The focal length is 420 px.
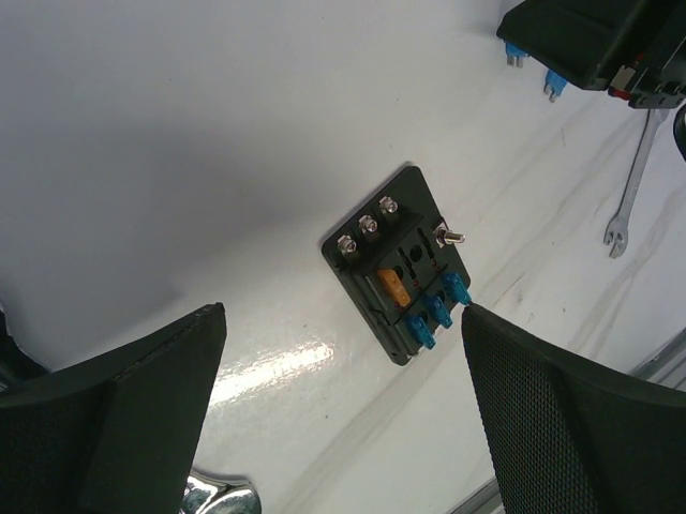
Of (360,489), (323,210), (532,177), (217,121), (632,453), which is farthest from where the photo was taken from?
(532,177)

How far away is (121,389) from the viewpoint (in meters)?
0.083

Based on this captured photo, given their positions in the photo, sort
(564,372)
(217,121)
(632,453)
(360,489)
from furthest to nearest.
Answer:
(360,489) → (217,121) → (564,372) → (632,453)

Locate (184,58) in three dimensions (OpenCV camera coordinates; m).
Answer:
(-0.057, -0.073, 0.151)

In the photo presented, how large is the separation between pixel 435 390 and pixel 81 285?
7.78 inches

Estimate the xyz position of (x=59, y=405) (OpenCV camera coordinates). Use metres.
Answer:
(-0.045, 0.023, 0.066)

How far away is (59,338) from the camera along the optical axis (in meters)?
0.140

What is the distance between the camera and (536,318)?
1.022 feet

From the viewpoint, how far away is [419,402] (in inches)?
9.77

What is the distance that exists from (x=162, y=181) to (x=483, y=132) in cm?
18.7

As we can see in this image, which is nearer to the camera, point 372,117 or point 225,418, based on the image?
point 225,418

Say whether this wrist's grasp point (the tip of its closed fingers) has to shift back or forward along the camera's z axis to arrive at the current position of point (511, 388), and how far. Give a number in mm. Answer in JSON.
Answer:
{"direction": "back", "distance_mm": 43}

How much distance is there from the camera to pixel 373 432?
0.230m

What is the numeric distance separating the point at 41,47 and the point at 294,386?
6.24 inches

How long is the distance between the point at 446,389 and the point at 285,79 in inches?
7.85

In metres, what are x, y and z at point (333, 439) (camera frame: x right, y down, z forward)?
(-0.005, 0.093, 0.214)

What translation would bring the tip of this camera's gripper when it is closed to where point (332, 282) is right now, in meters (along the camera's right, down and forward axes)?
(0.001, -0.007, 0.052)

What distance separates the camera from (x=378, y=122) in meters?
0.205

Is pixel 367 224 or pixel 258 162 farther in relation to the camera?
pixel 367 224

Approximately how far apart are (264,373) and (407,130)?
139 millimetres

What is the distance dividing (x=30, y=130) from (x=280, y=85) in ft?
0.295

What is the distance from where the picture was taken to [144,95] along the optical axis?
0.145 meters

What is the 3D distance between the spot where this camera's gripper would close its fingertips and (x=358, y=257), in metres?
0.053

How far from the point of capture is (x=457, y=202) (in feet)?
0.806

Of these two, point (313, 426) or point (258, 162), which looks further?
point (313, 426)

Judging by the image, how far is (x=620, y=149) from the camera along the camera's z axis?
357 mm

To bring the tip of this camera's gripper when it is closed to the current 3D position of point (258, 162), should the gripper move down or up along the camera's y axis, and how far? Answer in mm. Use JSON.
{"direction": "up", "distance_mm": 58}
